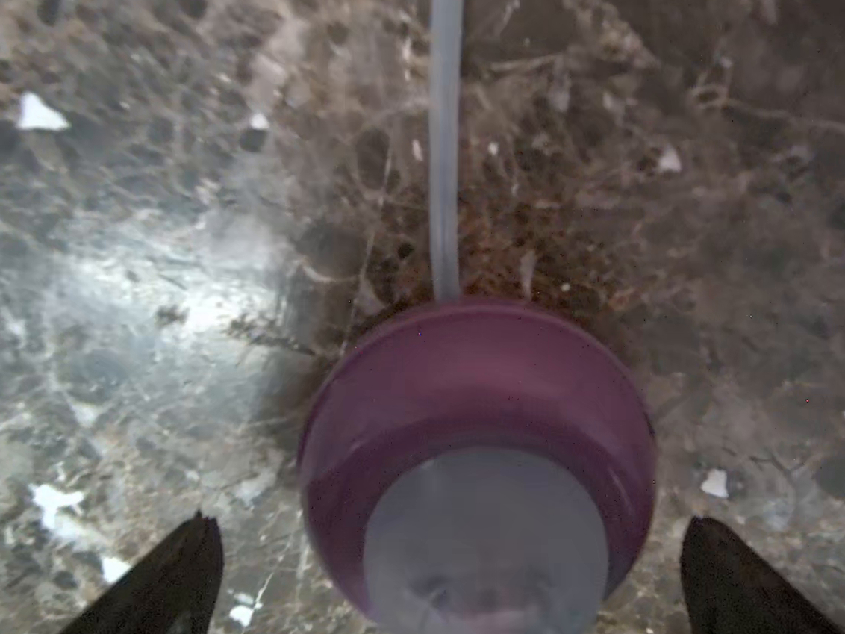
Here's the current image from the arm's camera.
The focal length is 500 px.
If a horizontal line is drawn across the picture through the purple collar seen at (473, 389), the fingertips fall below it.
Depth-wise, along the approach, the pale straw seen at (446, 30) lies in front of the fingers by 0.028 metres.
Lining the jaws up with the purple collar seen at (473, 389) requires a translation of 0.004 metres right and 0.036 metres up.
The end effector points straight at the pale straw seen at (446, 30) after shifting 0.001 metres left and 0.082 metres up.
